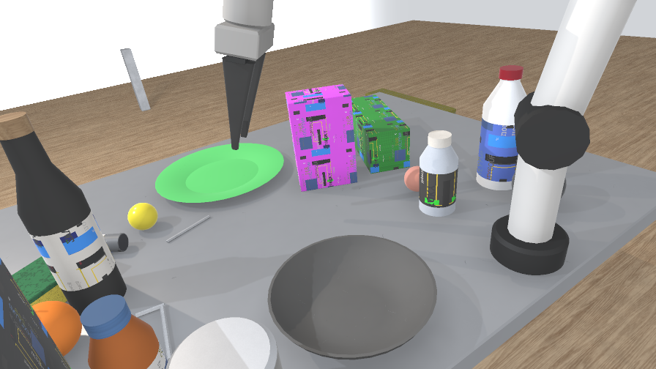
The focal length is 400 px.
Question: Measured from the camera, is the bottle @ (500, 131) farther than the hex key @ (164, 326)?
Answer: yes

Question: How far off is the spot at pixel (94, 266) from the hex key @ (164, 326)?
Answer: around 10.3 cm

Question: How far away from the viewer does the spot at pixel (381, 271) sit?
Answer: around 46.3 cm

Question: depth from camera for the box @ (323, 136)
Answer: around 62.2 cm

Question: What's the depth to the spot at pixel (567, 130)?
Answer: around 36.5 cm

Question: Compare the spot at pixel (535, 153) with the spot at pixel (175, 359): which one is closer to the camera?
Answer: the spot at pixel (175, 359)

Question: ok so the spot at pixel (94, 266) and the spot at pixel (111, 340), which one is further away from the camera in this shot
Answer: the spot at pixel (94, 266)

